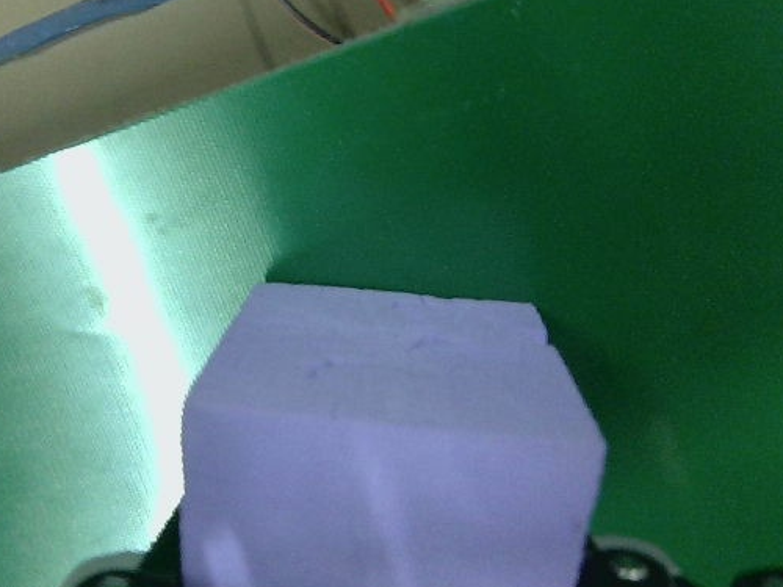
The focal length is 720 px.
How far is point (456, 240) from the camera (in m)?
0.15
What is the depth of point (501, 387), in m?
0.12
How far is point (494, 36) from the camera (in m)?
0.14
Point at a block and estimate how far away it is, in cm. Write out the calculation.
Position in the image: (392, 450)
Edge pixels: (184, 447), (603, 447)
Span in the image = 603 − 184 = 419 px
Physical span ≈ 6.4 cm
Depth = focal length × physical span / span in the image = 720 × 6.4 / 419 = 11.0 cm
